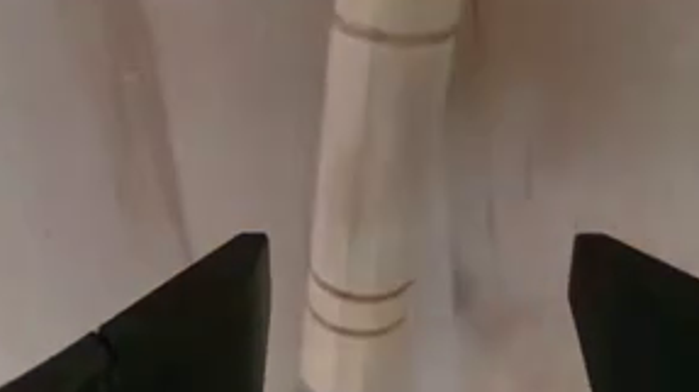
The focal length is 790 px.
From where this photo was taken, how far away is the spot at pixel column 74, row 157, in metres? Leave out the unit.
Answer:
0.138
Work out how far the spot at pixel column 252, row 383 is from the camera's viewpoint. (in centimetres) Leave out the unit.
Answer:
9.7
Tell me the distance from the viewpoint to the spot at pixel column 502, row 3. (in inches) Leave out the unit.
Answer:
4.7
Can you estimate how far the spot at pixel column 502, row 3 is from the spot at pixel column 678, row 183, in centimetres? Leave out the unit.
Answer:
4.3
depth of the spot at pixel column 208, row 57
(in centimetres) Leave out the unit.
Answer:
12.7
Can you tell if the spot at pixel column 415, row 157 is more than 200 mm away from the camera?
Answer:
no
